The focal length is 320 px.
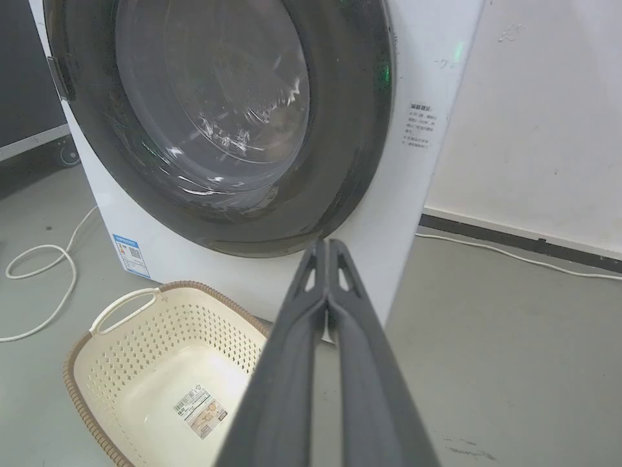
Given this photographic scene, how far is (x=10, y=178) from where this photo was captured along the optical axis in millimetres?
1159

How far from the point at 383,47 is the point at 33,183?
1374 mm

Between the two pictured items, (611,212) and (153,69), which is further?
(611,212)

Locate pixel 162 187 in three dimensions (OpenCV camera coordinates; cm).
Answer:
(-23.3, -7.2, 50.3)

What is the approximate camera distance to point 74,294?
0.736 m

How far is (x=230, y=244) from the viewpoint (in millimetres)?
499

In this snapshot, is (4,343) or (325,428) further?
(4,343)

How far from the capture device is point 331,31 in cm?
28.9

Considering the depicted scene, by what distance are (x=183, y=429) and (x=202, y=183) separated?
399 mm

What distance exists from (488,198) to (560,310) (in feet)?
1.108

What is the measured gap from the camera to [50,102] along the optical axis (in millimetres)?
1059

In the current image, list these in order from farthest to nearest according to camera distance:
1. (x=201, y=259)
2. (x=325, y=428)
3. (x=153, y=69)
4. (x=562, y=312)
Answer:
(x=562, y=312) > (x=201, y=259) > (x=325, y=428) > (x=153, y=69)

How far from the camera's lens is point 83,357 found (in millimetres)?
470

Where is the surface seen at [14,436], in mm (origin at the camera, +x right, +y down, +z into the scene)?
(-480, 328, 496)

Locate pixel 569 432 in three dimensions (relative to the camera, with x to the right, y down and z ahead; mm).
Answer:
(459, 354, 531)

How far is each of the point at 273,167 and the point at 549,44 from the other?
0.684 m

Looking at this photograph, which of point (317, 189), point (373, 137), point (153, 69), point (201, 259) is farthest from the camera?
point (201, 259)

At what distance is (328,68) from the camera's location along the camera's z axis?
30.9cm

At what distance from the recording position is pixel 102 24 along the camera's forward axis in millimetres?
414

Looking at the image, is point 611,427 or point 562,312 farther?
point 562,312

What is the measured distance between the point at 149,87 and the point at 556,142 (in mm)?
895

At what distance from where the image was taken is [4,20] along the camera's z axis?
86.5 cm

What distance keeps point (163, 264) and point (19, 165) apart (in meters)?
1.054
